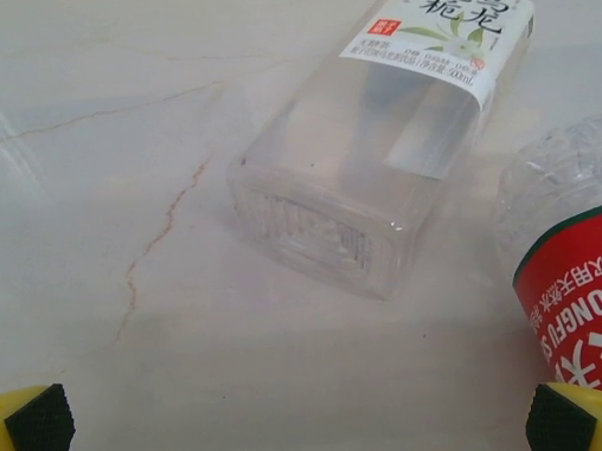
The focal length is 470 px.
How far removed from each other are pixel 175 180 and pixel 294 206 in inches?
3.45

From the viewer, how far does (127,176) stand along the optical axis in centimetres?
22.6

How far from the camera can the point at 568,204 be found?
127mm

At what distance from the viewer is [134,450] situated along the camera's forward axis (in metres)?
0.145

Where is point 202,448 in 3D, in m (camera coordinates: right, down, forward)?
(-0.031, 0.070, 0.144)

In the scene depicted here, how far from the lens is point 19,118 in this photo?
266 millimetres

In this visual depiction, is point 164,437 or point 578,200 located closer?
point 578,200

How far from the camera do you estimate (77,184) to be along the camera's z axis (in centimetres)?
22.6

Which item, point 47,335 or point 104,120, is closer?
point 47,335

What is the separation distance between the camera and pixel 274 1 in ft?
1.077

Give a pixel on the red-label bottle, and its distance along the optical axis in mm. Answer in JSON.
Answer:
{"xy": [601, 271], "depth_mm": 113}

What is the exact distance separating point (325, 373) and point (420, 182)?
0.232ft

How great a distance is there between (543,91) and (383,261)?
0.149 metres

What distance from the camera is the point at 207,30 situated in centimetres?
31.1

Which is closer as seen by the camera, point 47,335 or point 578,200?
point 578,200

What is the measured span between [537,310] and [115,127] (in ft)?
0.728

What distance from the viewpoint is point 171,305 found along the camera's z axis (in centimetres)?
17.8

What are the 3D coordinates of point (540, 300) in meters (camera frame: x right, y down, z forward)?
(0.064, 0.020, 0.125)
